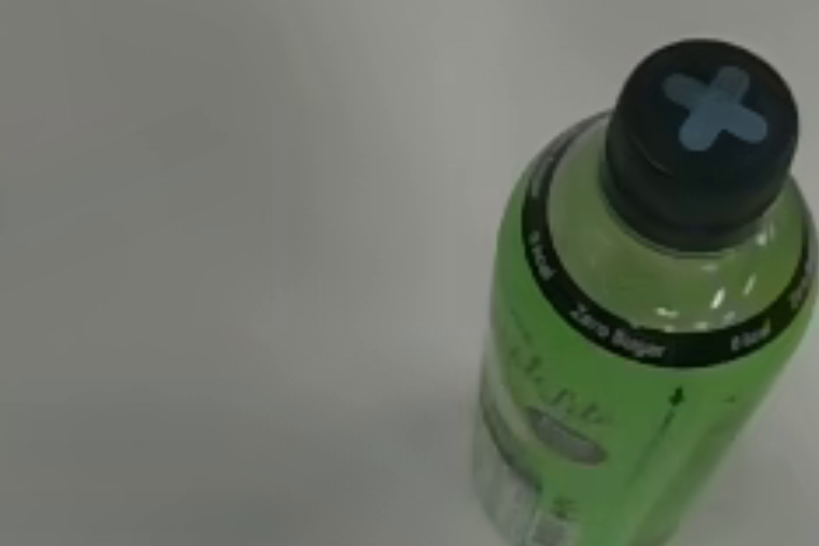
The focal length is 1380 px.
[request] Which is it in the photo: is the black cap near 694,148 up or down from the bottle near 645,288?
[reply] up
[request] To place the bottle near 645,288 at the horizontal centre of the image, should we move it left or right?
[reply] left
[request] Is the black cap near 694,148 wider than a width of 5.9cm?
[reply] no
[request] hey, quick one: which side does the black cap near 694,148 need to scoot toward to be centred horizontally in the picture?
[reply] left
